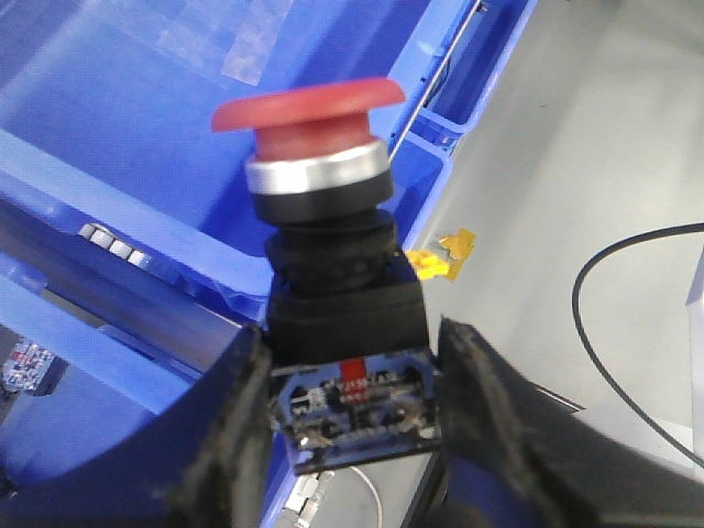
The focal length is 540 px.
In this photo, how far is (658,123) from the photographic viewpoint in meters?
1.356

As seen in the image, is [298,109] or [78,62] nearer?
[298,109]

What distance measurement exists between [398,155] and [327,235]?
0.830 m

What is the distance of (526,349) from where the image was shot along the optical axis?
1168 mm

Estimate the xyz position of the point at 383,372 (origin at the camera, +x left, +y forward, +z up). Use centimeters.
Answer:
(-0.7, 11.8, -2.9)

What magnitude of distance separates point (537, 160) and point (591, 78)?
0.939 feet

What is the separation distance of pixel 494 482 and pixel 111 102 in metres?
0.402

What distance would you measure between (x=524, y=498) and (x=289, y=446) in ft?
0.191

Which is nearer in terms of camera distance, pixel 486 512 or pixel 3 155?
pixel 486 512

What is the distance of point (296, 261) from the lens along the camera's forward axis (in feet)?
0.367

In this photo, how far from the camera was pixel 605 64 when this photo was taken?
1412 millimetres

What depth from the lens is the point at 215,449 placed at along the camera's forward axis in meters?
0.075

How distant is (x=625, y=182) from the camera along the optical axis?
4.261 ft

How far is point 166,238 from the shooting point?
220 millimetres

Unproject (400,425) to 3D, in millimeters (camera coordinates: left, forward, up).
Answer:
(-11, 122, -42)

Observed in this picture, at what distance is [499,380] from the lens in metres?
0.094

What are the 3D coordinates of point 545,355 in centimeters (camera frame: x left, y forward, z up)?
(-41.2, 116.3, -25.0)

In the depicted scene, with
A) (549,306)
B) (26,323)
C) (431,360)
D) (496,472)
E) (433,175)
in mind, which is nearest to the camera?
(496,472)

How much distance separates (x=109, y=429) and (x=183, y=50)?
284mm

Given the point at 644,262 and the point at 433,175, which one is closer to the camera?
the point at 433,175

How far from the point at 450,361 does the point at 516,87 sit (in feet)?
4.575

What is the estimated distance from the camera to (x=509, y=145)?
1326 mm

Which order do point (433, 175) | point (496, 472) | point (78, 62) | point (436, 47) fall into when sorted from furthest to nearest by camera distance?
point (433, 175)
point (78, 62)
point (436, 47)
point (496, 472)
